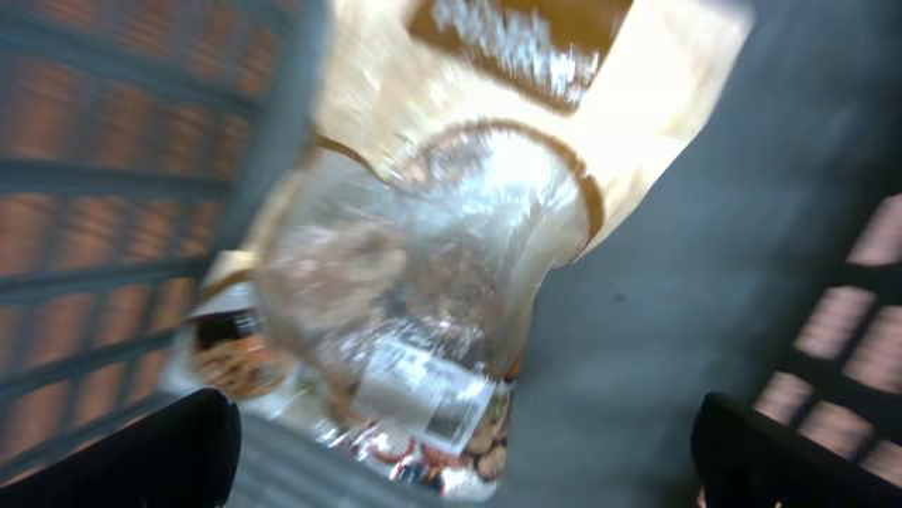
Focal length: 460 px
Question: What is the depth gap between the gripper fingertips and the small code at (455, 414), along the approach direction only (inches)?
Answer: 2.7 inches

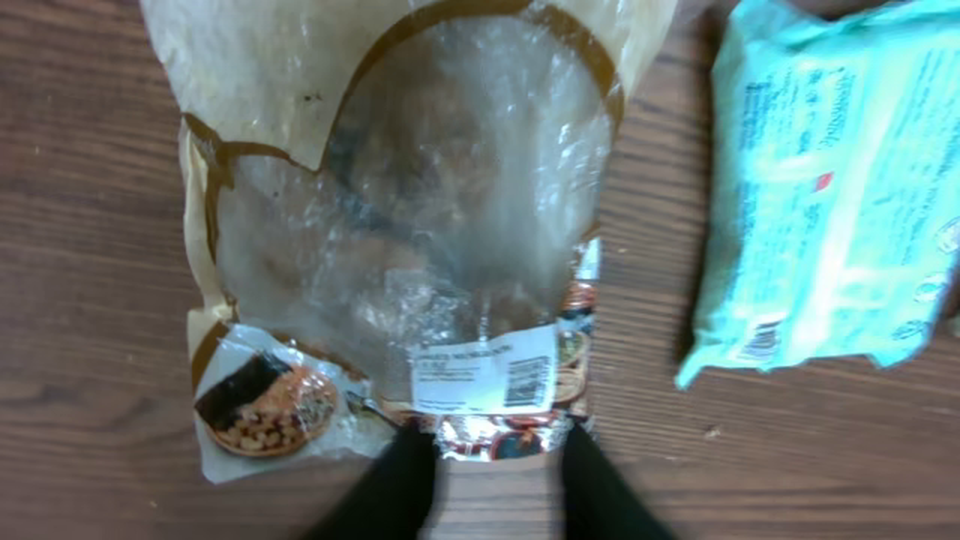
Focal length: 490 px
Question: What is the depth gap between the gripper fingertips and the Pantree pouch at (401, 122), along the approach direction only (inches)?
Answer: 2.1 inches

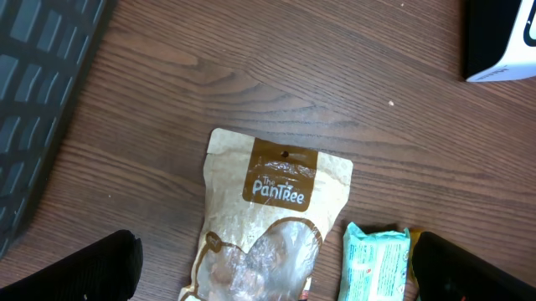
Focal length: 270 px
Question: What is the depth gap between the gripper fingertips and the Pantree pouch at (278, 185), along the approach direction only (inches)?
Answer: 6.2 inches

